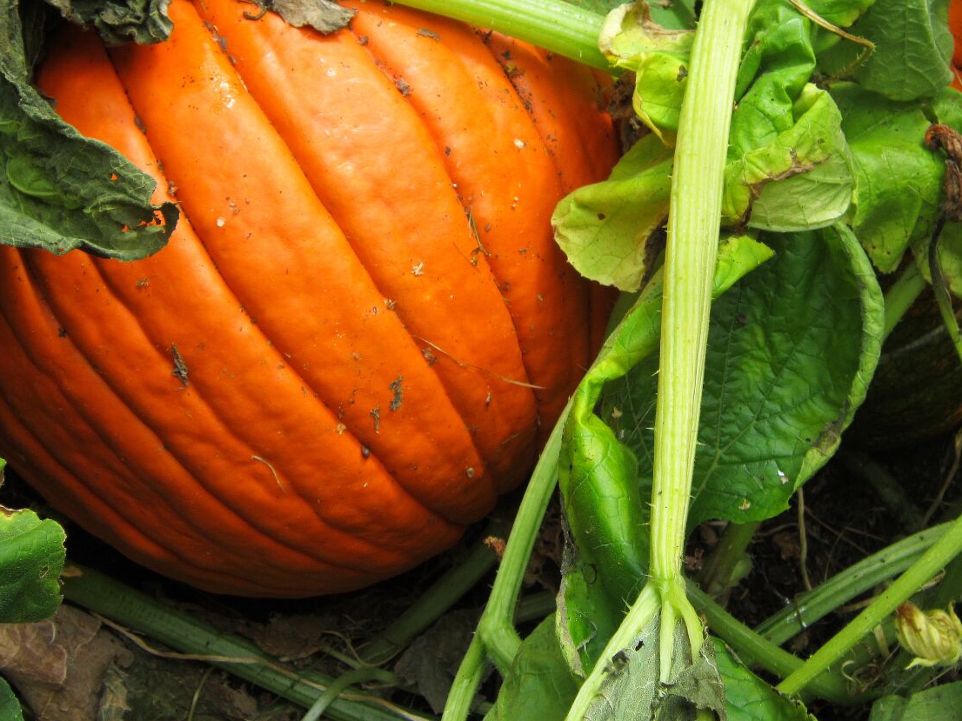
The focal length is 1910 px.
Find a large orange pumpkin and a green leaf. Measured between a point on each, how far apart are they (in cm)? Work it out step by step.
Large orange pumpkin: pixel (298, 289), depth ≈ 92.0 cm
Green leaf: pixel (771, 377), depth ≈ 91.7 cm
Gap across the image ≈ 23.2 cm
Depth gap = 92.0 - 91.7 = 0.3 cm
Distance = √(gap across the image² + depth gap²) = √(23.2² + 0.3²) = 23.2 cm
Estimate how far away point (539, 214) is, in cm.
96.3
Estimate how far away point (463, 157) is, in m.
0.94
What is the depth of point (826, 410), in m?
0.90
